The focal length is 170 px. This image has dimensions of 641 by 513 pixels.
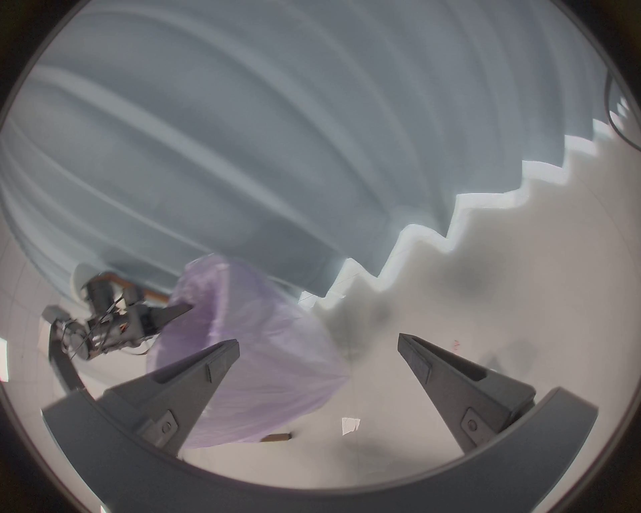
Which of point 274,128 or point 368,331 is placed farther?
point 368,331

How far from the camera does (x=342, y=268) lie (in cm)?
58.5

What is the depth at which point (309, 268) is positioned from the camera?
0.53 m

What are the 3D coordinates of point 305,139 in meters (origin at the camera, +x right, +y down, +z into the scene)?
(-0.025, -0.198, 0.256)

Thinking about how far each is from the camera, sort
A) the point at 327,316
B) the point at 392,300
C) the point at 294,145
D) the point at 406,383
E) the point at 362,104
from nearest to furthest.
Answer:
1. the point at 362,104
2. the point at 294,145
3. the point at 406,383
4. the point at 392,300
5. the point at 327,316

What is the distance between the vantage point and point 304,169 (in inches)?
10.91

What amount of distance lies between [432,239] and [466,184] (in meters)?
0.17

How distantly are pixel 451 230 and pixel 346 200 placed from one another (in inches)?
11.88

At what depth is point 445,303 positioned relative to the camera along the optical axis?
0.34 m

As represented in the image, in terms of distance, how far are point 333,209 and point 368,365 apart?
396 mm

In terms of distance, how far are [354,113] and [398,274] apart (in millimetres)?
395

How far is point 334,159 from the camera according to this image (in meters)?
0.30

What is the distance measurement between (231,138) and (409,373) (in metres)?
0.57

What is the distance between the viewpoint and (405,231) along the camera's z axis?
0.48 meters

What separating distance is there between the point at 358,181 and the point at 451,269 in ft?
0.99

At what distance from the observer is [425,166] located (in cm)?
25.3

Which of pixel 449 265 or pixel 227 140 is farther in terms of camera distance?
pixel 449 265

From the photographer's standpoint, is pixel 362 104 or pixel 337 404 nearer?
pixel 362 104

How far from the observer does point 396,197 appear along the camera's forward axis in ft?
1.22

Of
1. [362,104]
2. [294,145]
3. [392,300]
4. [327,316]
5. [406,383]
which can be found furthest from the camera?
[327,316]

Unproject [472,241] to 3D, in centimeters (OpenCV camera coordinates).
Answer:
(37.0, -3.8, 33.6)

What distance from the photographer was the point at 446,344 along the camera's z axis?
0.30 meters

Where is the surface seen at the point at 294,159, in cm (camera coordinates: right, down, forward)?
(-4.4, -16.3, 26.2)
